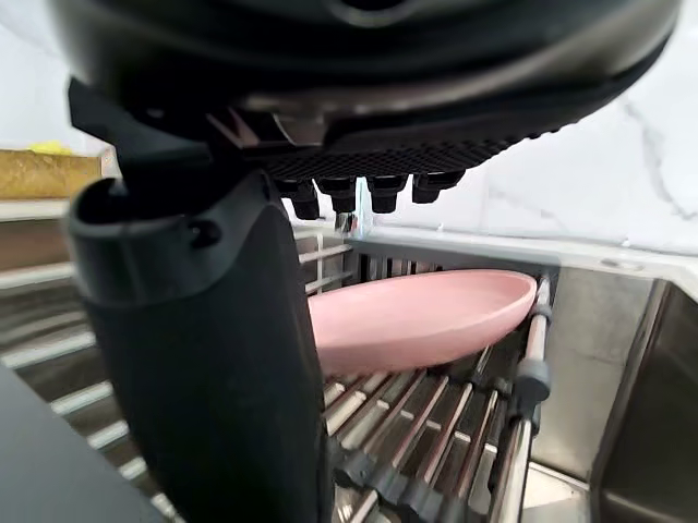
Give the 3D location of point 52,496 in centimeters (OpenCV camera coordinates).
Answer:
(-5.8, 4.3, 6.1)

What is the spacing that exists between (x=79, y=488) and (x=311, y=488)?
0.154 ft

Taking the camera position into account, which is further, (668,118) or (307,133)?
(668,118)

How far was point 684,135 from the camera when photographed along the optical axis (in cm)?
32.5

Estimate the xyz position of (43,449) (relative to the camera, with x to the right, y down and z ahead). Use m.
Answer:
(-0.066, 0.038, 0.068)

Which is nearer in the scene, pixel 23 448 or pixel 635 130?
pixel 23 448

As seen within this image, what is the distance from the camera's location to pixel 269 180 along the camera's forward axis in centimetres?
7.1

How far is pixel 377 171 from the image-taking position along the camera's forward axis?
8.3cm

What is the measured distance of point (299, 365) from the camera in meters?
0.068

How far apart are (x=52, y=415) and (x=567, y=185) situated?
454 mm

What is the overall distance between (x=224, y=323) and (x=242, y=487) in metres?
0.035

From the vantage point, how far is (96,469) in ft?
0.229

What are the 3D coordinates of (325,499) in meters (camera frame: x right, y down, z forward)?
(-0.008, 0.060, 0.085)

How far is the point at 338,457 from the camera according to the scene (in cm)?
18.2

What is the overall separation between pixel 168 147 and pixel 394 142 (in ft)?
0.130

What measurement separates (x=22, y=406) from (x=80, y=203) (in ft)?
0.214

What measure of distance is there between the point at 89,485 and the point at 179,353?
0.045m

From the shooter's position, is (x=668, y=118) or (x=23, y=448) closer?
(x=23, y=448)

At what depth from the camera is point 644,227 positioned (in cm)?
35.2

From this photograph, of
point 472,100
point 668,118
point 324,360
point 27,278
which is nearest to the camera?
point 472,100

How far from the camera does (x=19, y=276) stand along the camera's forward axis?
0.624ft

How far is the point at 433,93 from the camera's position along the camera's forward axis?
52mm

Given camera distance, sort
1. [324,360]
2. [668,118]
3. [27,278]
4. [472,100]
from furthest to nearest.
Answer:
[668,118] > [27,278] > [324,360] > [472,100]
